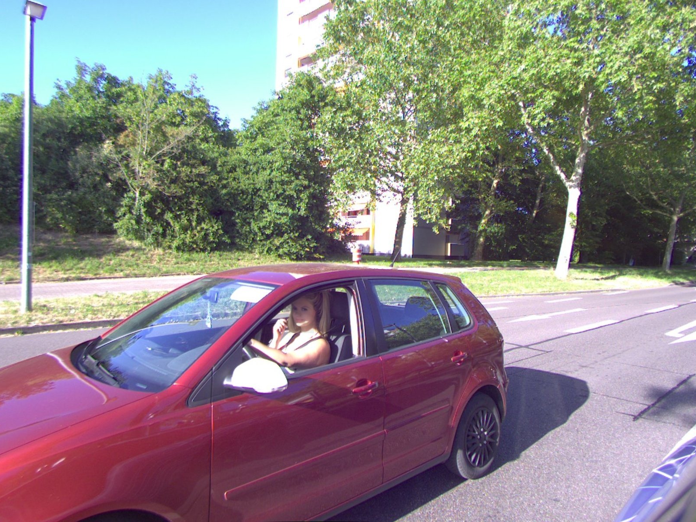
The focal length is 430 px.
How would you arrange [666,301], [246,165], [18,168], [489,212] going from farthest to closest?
[489,212]
[246,165]
[18,168]
[666,301]

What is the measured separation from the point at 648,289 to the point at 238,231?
20061 millimetres

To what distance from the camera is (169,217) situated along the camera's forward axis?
18.9 m

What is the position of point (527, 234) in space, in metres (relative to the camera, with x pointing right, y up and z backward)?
(16.23, 2.33, -40.36)

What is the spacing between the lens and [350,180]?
69.7 feet

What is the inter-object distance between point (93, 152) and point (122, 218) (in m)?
2.99

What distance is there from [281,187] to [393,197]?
1791 cm

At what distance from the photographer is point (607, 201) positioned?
4461 cm

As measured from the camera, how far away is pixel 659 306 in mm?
14282

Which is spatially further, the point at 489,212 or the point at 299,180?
the point at 489,212

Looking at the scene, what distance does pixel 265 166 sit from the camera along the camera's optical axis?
2306cm

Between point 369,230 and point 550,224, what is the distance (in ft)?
61.6

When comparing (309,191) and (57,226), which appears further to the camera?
(309,191)

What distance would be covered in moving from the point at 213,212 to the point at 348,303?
63.3 feet

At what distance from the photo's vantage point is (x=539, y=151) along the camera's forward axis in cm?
2840

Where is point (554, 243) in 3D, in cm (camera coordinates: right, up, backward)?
(1934, 158, -4202)

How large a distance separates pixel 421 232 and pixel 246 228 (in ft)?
92.5

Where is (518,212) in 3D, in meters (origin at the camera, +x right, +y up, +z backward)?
(15.54, 4.32, -40.77)

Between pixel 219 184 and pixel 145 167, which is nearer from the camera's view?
pixel 145 167

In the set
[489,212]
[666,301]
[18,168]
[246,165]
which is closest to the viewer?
[666,301]

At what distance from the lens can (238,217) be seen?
71.6 feet

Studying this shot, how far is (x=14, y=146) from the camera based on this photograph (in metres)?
17.4

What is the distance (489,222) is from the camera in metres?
36.5
